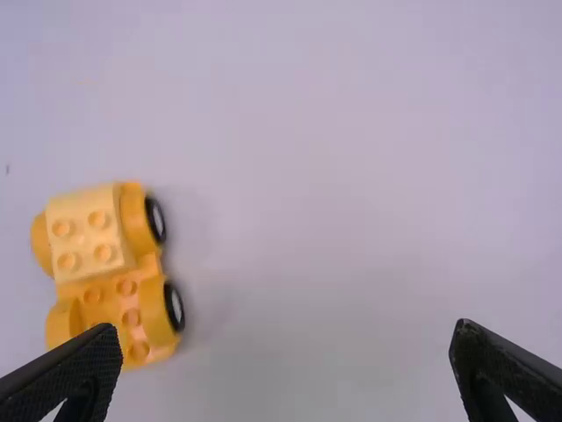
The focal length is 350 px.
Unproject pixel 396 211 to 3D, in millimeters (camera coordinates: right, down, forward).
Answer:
(72, -2, 217)

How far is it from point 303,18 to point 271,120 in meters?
0.081

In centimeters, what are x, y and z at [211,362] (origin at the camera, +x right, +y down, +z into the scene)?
(-3.9, 8.1, 18.9)

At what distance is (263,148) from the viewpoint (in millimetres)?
218

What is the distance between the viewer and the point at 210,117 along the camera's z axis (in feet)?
0.718

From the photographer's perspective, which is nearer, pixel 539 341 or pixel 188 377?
pixel 188 377

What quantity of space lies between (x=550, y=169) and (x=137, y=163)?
273mm

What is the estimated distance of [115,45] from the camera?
0.223 meters

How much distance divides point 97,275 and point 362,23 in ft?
0.768

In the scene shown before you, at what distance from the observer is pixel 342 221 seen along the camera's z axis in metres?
0.212

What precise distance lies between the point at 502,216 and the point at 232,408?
0.203m

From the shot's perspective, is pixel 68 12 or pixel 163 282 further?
pixel 68 12

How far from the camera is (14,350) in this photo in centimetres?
18.2

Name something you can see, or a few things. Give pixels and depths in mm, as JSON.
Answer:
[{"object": "paler yellow roof block", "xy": [88, 233], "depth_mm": 160}]

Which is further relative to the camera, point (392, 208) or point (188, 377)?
point (392, 208)

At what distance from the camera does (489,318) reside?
8.19 inches

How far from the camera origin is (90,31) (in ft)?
0.733

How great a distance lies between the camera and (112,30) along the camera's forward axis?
225mm
